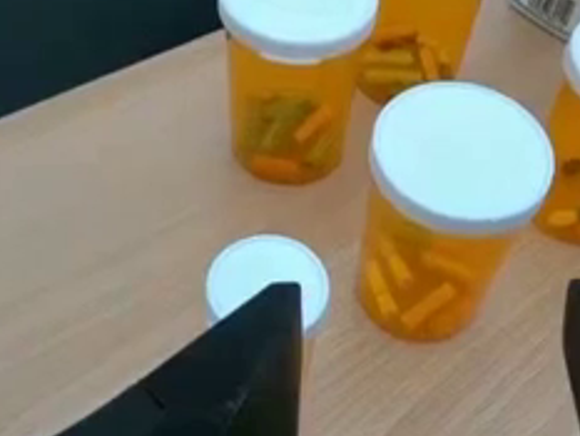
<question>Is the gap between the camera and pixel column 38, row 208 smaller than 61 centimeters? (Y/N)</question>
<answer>Y.</answer>
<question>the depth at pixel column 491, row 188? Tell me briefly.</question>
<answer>18.9 centimeters.</answer>
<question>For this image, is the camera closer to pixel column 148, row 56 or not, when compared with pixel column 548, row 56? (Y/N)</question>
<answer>N.</answer>
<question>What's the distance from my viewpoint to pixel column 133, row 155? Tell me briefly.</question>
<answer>Approximately 27.4 centimeters.</answer>
